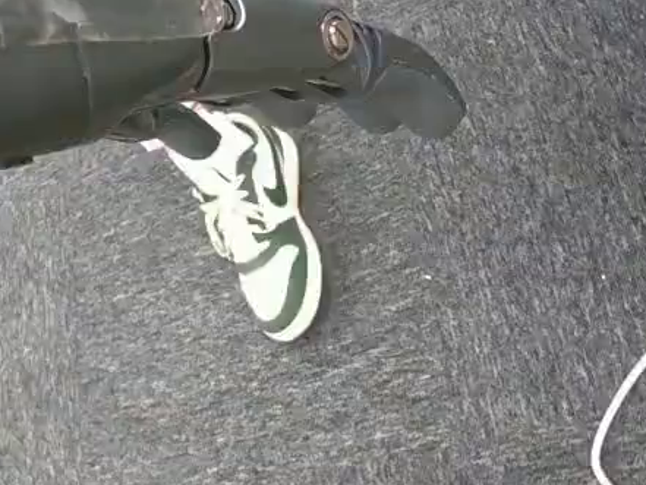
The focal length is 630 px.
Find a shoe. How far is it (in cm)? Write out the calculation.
Pixel: (246, 179)
Edges: (210, 241), (297, 198)
Span in the image = √((297 - 210)² + (241 - 198)²) = 97 px
Physical span ≈ 9.9 cm
Depth = focal length · physical span / span in the image = 630 · 9.9 / 97 = 64.3 cm
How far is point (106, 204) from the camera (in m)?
0.814
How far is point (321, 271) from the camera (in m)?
0.640
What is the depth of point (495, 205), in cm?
57.0
